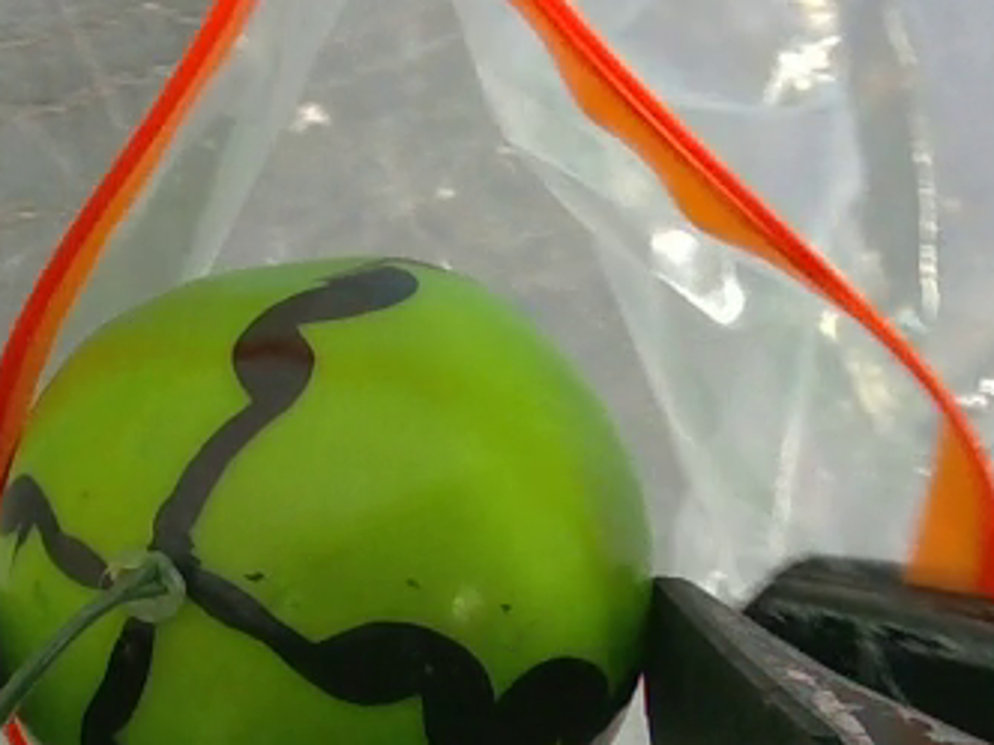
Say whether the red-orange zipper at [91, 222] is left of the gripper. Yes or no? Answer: yes
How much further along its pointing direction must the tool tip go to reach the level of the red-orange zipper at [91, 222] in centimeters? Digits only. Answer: 15.0
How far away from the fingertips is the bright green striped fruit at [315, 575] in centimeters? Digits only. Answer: 3.7
